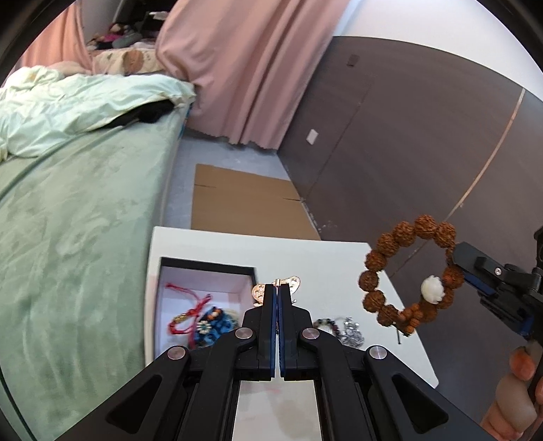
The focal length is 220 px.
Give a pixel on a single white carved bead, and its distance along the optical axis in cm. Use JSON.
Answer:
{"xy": [432, 288], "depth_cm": 11.3}

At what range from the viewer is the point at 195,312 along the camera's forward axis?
216 mm

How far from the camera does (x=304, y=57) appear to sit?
120.8cm

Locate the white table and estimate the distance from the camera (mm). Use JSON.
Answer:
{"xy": [336, 257], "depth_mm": 394}

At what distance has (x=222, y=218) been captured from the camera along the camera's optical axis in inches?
39.87

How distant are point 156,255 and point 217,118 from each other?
145.1 centimetres

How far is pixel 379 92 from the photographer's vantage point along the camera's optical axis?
2.768ft

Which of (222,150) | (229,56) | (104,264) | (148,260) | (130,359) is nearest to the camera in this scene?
(130,359)

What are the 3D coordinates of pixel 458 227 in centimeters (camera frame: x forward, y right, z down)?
(50.8, 60.3, 1.2)

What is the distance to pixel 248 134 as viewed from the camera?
1581mm

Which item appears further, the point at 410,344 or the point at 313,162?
the point at 313,162

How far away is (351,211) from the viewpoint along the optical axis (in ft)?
3.249

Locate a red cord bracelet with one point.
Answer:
[189, 311]

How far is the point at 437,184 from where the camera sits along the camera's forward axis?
594 millimetres

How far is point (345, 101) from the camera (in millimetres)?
1074

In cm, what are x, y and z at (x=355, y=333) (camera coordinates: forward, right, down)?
(27.7, 12.7, 16.9)

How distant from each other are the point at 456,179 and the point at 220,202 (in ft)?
3.456

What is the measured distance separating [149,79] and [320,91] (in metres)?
1.148

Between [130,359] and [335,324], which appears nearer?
[130,359]

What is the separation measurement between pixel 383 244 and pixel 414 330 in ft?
0.228
